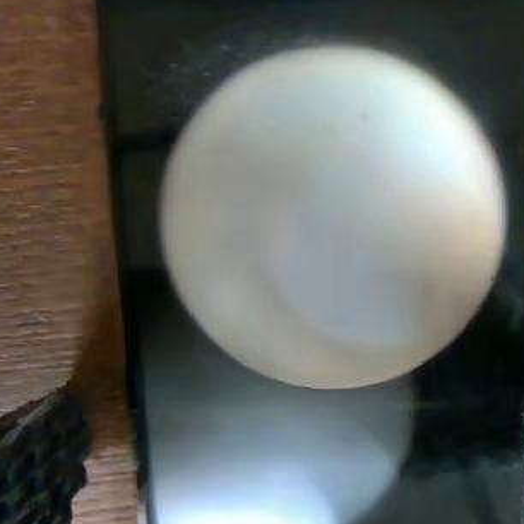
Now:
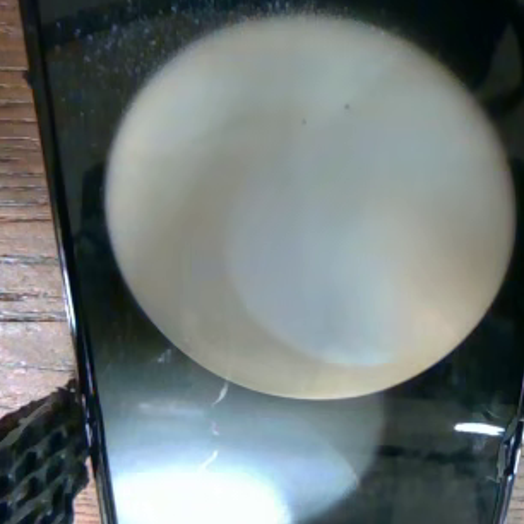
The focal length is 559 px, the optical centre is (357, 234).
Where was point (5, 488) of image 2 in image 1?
on the gripper
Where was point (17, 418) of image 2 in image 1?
on the gripper
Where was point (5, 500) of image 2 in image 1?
on the gripper
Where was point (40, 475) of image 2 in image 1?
on the gripper
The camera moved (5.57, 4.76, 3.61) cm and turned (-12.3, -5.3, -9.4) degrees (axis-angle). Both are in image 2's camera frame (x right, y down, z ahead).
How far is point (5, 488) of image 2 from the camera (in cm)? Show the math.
Match in image 1: it moves with the camera, so can't triangulate
Depth: about 7.4 cm
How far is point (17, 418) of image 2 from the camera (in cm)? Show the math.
Match in image 1: it moves with the camera, so can't triangulate
Depth: about 8.1 cm
